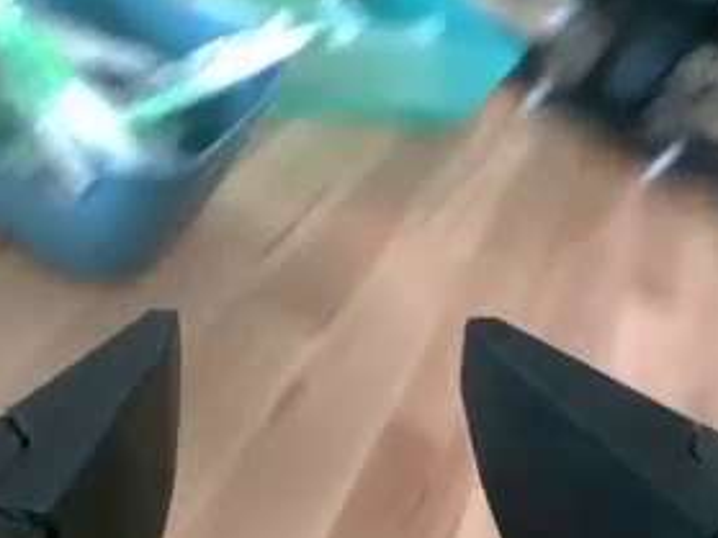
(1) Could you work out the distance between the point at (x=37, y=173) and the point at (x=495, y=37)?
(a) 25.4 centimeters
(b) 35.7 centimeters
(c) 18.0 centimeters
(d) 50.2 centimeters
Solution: (b) 35.7 centimeters
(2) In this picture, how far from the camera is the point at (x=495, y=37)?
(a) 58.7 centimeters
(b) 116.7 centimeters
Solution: (a) 58.7 centimeters
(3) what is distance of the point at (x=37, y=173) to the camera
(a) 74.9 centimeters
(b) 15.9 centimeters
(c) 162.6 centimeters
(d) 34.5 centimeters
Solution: (d) 34.5 centimeters
